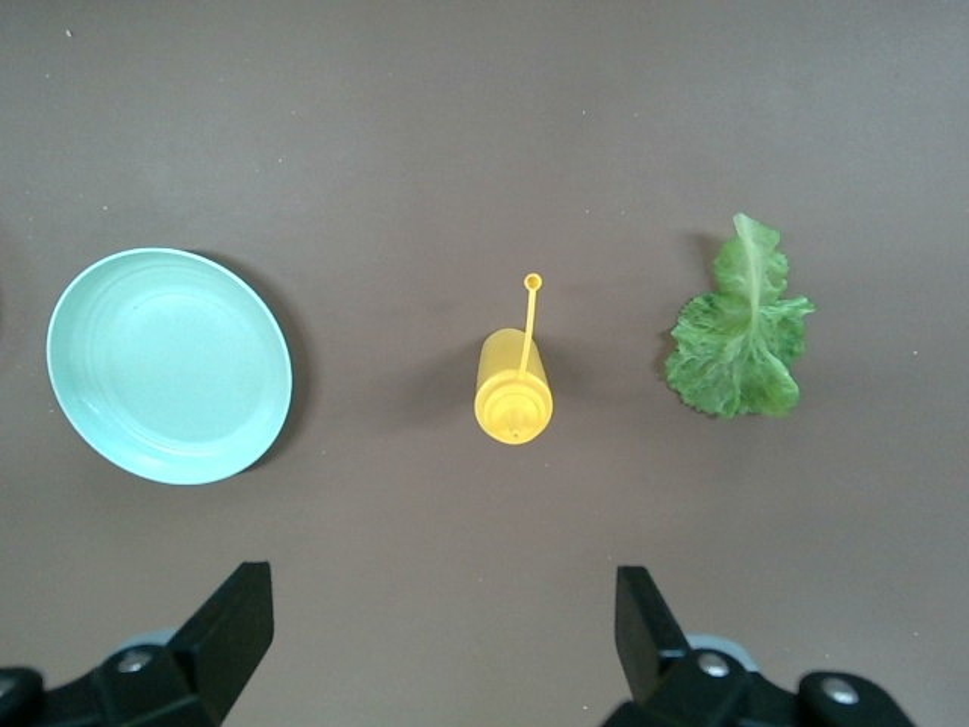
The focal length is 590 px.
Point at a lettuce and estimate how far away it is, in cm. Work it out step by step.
Position in the image: (739, 346)
Edges: (725, 417), (758, 222)
Size in pixels = √((758 − 725)² + (417 − 222)²) = 198 px
Real size ≈ 16.2 cm
Depth = focal length × real size / size in pixels = 590 × 16.2 / 198 = 48.3 cm
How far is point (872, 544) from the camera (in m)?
0.532
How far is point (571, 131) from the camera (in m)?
0.448
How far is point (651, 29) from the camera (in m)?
0.430
